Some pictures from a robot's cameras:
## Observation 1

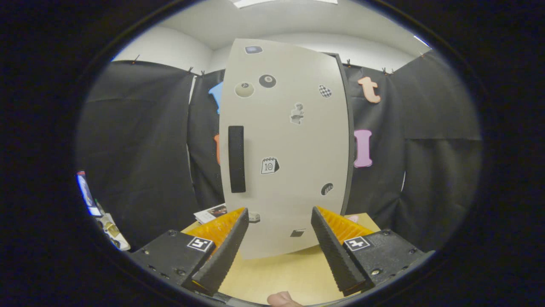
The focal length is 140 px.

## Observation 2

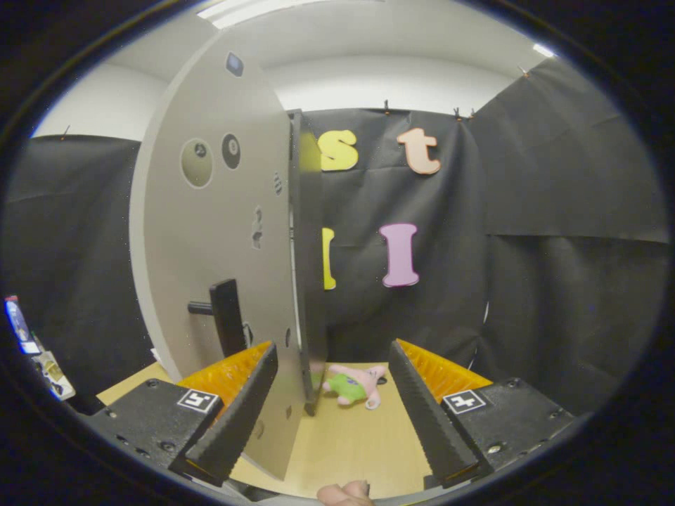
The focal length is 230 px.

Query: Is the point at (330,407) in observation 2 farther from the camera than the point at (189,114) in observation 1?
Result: No.
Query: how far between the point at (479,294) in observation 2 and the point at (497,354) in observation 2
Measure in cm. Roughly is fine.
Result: 36
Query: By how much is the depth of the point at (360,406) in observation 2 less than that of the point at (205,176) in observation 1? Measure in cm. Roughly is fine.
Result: 41
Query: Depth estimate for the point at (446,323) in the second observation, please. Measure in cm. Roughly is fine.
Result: 99
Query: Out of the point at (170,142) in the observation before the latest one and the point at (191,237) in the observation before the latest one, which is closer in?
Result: point at (191,237) in the observation before the latest one
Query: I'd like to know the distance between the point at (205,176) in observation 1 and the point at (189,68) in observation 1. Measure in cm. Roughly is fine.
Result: 114
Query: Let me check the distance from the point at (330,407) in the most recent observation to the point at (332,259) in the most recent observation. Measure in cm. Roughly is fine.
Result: 69
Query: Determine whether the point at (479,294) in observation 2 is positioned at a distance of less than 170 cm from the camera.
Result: Yes.
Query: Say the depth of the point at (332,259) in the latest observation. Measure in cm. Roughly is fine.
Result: 102
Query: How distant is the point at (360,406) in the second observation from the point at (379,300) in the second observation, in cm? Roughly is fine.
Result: 55
